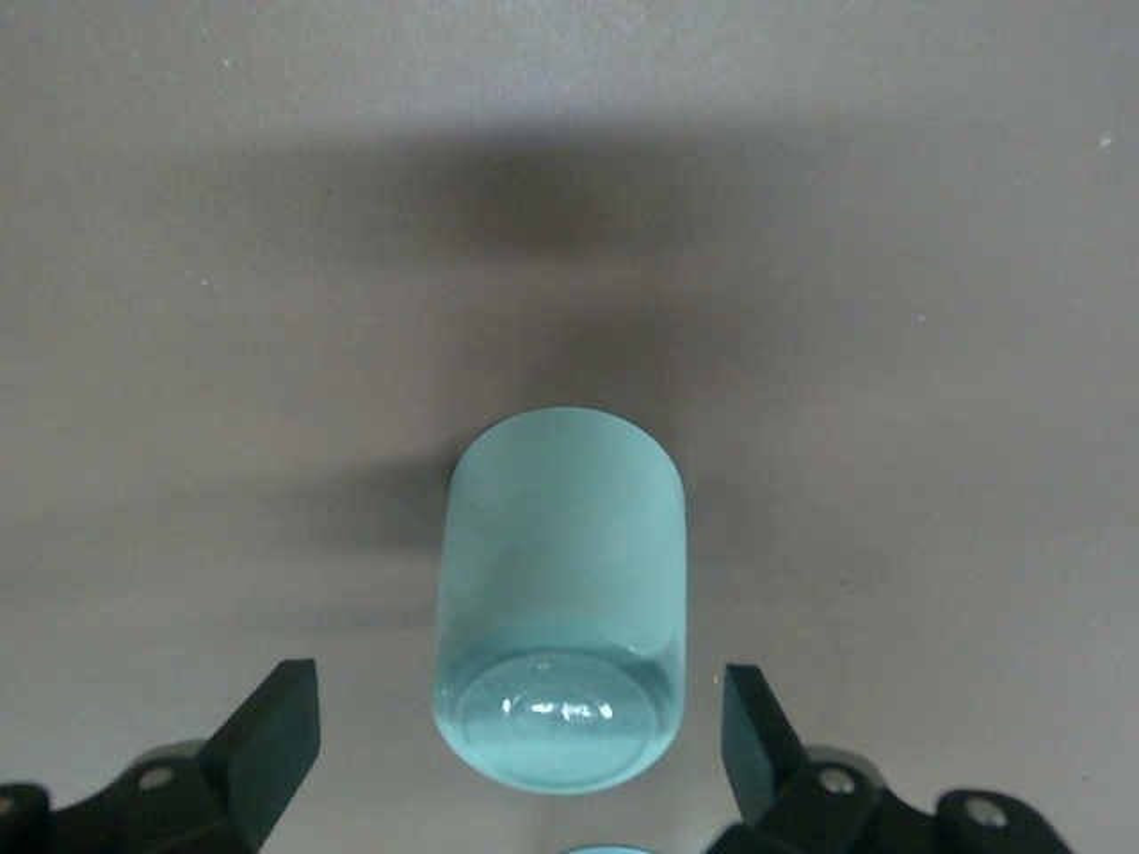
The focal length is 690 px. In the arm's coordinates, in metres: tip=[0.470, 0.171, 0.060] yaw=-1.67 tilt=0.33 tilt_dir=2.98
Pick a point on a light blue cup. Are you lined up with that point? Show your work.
Light blue cup: pixel (559, 627)
Spot straight below the gripper: (528, 680)
Gap right in the image ~ 0.008 m
Gap up in the image ~ 0.028 m
Image right, in the arm's axes = (cos(yaw), sin(yaw)) = (cos(-1.67), sin(-1.67)) = (-0.099, -0.995)
Image up, in the arm's axes = (-sin(yaw), cos(yaw)) = (0.995, -0.099)
Move = gap right * image right + gap up * image up = 0.008 * (-0.099, -0.995) + 0.028 * (0.995, -0.099) = (0.027, -0.011) m
New position = tip + move = (0.470, 0.171) + (0.027, -0.011) = (0.497, 0.160) m
Distance to move = sqrt(0.027**2 + (-0.011)**2) = 0.029 m
Lined up (within 0.02 m)? 0.029 >= 0.02, so no
